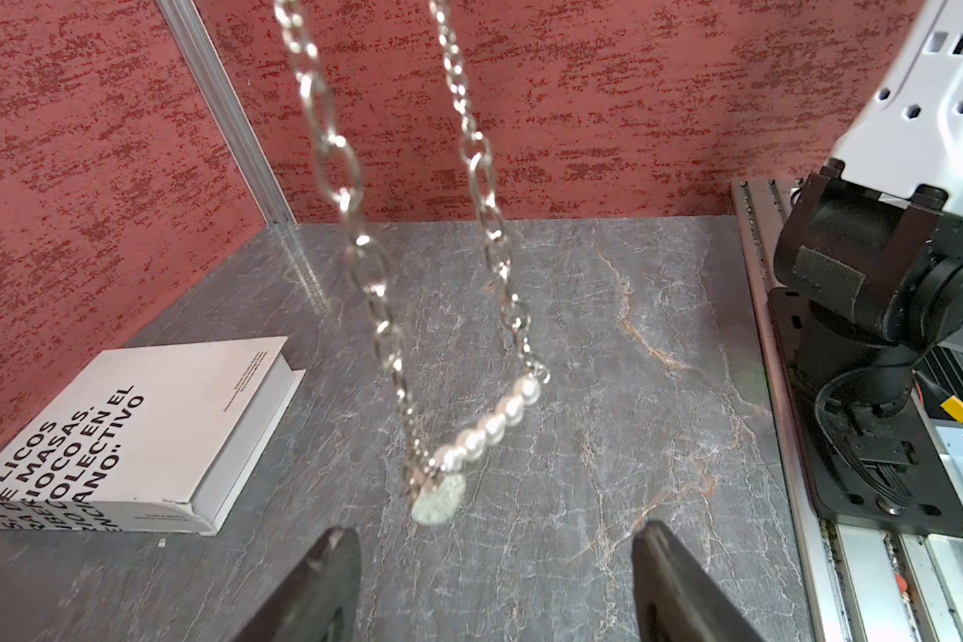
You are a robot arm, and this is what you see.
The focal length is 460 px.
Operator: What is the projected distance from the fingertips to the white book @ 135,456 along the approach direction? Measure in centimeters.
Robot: 20.4 centimeters.
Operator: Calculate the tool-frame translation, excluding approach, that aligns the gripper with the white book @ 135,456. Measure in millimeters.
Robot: It's 281 millimeters to the left and 189 millimeters down in the gripper's frame.
